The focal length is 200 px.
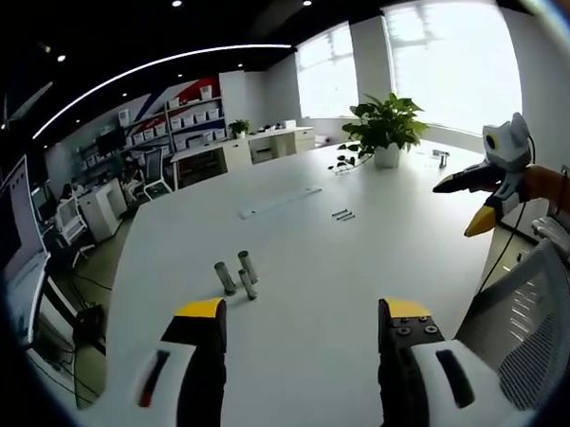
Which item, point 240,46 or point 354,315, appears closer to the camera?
point 354,315

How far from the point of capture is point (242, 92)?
189.07 inches

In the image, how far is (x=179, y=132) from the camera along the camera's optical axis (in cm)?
441.1

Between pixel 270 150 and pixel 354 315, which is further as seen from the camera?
pixel 270 150

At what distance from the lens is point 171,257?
1.500 ft

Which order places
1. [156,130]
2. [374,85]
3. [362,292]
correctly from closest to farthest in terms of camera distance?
1. [362,292]
2. [374,85]
3. [156,130]

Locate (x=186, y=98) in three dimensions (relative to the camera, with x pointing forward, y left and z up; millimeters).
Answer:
(4361, 2754, 3114)

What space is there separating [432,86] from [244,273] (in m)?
2.718

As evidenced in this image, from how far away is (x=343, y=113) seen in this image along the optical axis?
123.25 inches

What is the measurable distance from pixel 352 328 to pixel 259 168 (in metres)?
0.986

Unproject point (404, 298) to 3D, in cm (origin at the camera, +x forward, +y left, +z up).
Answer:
(26.3, -19.2, -14.0)

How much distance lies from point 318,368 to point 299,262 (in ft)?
0.716

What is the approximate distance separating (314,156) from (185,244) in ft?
2.983

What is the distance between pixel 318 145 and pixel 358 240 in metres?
3.570

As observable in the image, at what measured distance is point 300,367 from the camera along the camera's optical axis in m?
0.203

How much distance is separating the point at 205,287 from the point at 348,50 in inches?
146.09

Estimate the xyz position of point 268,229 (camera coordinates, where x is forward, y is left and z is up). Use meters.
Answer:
(0.518, 0.042, -0.042)

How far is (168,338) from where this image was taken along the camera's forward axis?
0.212ft

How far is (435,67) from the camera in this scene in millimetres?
1359

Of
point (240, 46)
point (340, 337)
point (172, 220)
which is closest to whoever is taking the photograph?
point (340, 337)

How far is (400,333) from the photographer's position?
0.217 feet

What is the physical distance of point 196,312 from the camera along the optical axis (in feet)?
0.292

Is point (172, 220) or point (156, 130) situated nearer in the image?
point (172, 220)
